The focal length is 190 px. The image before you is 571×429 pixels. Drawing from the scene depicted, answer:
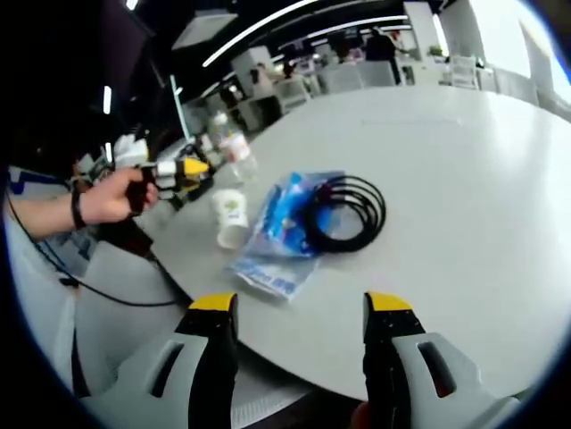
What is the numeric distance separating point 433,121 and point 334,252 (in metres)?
0.452

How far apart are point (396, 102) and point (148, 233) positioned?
204.5 centimetres

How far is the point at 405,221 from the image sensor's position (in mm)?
212

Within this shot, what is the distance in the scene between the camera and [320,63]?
282.9 cm

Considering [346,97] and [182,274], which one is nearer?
[182,274]

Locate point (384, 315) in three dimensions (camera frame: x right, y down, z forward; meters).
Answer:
(0.040, 0.047, 0.067)

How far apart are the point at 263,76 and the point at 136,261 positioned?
335.2 cm

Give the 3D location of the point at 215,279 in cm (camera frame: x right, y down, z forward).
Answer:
(-12.1, 10.7, 25.7)

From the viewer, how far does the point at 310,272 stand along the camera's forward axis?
0.666 feet

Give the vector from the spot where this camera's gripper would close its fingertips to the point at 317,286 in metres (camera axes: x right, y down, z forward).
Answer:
(0.014, 0.030, 0.070)

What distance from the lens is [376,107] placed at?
0.550m

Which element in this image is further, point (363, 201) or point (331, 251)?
point (363, 201)

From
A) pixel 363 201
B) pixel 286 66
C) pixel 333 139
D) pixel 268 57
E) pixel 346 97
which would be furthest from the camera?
pixel 268 57

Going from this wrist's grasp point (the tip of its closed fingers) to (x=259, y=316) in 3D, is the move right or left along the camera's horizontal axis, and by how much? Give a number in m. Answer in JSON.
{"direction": "left", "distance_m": 0.052}

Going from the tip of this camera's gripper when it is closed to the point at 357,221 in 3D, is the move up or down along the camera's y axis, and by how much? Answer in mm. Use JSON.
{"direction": "up", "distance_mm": 40}

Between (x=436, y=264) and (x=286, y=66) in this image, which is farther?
(x=286, y=66)

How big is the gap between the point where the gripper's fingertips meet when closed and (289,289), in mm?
72

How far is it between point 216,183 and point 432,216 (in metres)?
0.541

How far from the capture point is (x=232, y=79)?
3.407m

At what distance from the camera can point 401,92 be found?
24.84 inches

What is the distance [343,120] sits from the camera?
54.5cm

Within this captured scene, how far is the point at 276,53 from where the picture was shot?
2.880 metres

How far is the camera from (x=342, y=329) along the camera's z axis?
5.95 inches

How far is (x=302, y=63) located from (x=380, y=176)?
12.395 feet

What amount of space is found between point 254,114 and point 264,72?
1.134 metres

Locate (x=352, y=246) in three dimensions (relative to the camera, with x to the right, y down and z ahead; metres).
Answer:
(0.065, 0.041, 0.204)

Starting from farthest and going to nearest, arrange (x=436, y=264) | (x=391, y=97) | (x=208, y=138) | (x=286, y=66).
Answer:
1. (x=286, y=66)
2. (x=208, y=138)
3. (x=391, y=97)
4. (x=436, y=264)
